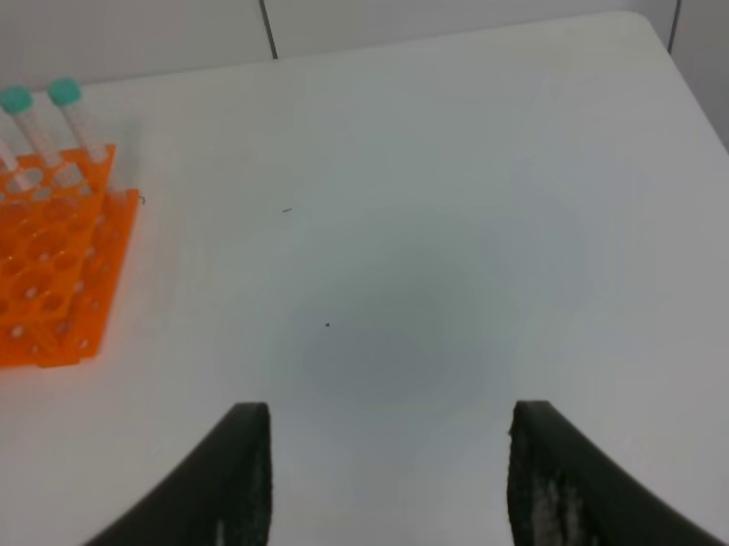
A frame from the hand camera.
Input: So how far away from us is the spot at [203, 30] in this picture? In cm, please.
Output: Somewhere near 66.1 centimeters.
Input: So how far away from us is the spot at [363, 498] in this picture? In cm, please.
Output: Somewhere near 38.3 centimeters.
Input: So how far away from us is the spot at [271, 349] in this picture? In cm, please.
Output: Somewhere near 45.6 centimeters.
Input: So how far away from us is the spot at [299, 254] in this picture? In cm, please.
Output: Somewhere near 50.9 centimeters.
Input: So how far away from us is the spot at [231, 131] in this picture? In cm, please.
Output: Somewhere near 61.5 centimeters.
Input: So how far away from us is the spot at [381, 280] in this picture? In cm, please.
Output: Somewhere near 48.2 centimeters.
